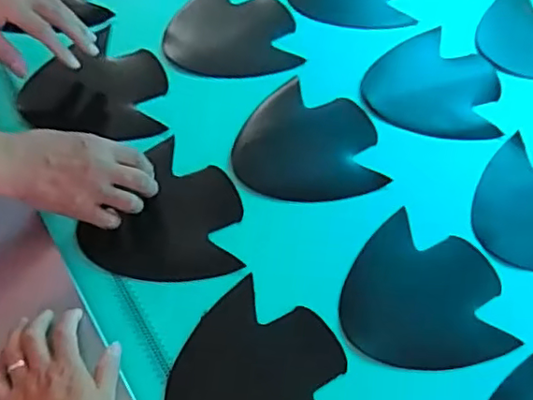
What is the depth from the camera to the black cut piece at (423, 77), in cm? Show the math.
Opposite edges: (360, 83), (500, 83)
Actual size parallel to the image plane ≈ 19.2 cm
Size in pixels = 500 - 360 = 140 px
Focal length ≈ 580 px
Distance = focal length × actual size / size in pixels = 580 × 19.2 / 140 = 79.5 cm
